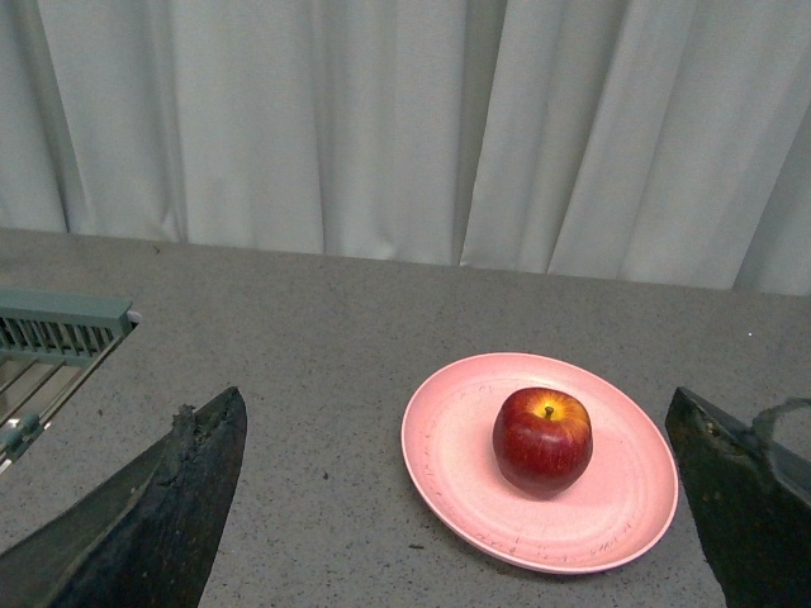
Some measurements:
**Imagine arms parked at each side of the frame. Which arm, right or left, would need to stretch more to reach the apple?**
Left.

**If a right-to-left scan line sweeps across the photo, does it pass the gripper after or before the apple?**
After.

